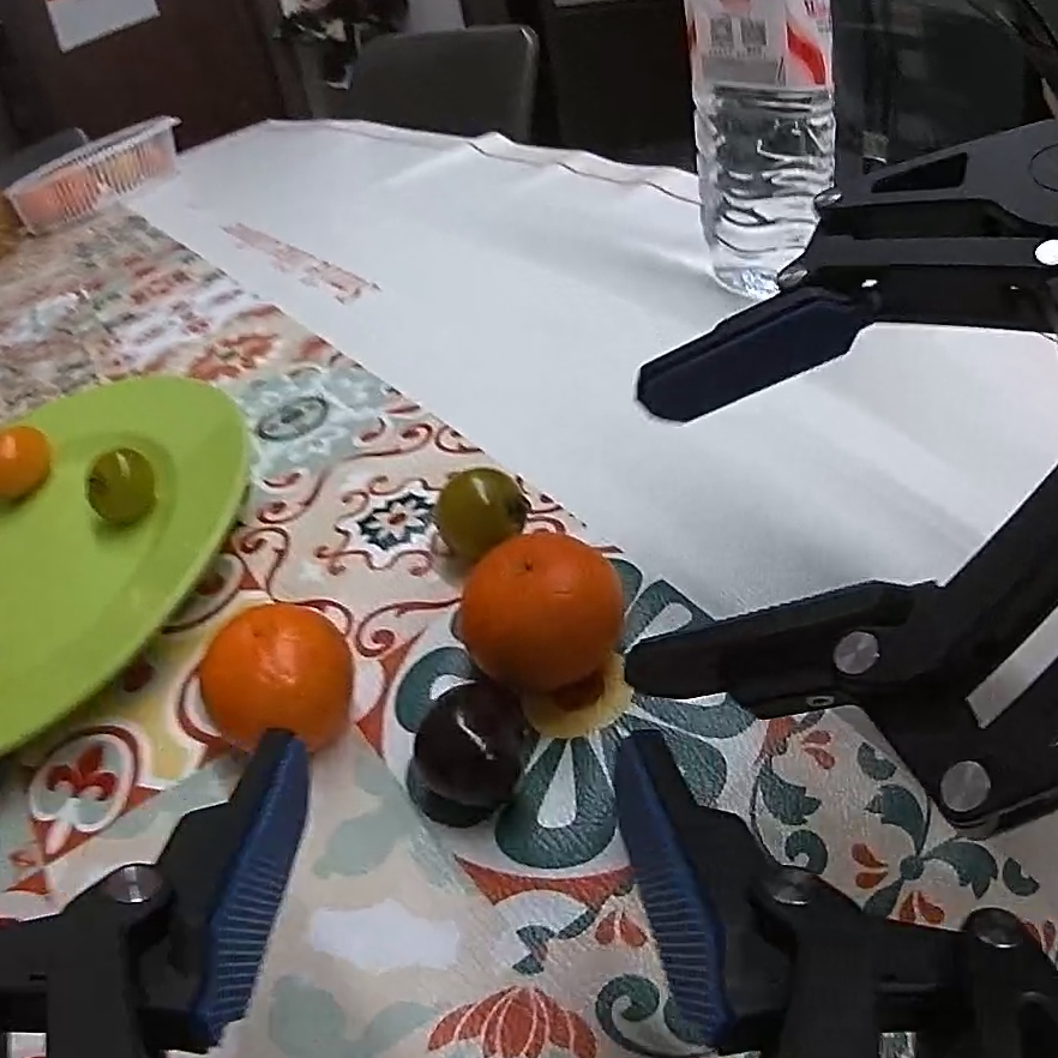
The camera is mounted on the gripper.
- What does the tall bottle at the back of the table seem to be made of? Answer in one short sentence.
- It seems to be made of clear plastic.
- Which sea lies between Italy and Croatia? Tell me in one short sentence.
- The Adriatic Sea lies between Italy and Croatia.
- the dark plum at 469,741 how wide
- 25 millimeters
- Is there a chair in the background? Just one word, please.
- Yes
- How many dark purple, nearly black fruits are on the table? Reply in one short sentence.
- There is one dark purple fruit.
